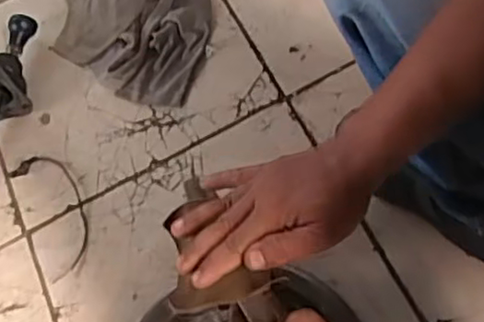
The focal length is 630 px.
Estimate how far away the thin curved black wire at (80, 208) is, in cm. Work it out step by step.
Edges: (30, 156), (76, 269)
Real span ≈ 17.4 cm
Span in pixels = sqrt((76 - 30)^2 + (269 - 156)^2) = 122 px
Depth = focal length * real span / span in pixels = 630 * 17.4 / 122 = 89.9 cm
